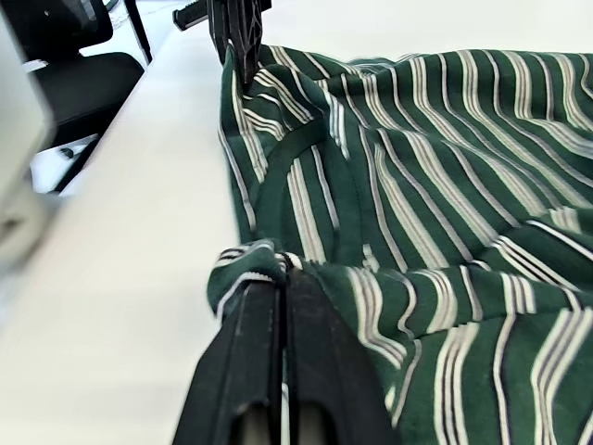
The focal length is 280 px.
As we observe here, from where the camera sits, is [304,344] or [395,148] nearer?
[304,344]

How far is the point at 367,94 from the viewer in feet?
0.766

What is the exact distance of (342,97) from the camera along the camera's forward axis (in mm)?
234

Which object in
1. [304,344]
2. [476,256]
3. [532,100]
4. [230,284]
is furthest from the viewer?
[532,100]

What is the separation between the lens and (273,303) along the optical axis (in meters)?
0.073

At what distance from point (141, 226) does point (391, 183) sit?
0.173m

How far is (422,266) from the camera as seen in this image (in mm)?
150

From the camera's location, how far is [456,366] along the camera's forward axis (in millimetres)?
118

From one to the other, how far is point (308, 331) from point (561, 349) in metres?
0.124

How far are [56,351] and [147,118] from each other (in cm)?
21.0

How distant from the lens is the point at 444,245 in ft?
0.518

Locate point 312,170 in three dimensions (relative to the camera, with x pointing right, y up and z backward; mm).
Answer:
(12, 49, -193)

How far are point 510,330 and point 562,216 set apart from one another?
84mm

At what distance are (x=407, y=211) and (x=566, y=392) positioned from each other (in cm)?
10.8

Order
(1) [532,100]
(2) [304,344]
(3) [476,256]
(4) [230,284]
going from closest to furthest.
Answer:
(2) [304,344], (4) [230,284], (3) [476,256], (1) [532,100]

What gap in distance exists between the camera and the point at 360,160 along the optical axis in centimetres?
18.7

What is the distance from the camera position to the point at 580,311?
0.405 ft

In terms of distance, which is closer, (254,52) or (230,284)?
(230,284)

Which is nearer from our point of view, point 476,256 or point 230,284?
point 230,284

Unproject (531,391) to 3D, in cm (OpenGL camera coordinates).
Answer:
(9.6, -6.0, -11.2)

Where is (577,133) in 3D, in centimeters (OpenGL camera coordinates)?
(20.9, 8.1, -20.4)

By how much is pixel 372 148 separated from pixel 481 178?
71 mm

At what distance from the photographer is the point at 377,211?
0.171 metres
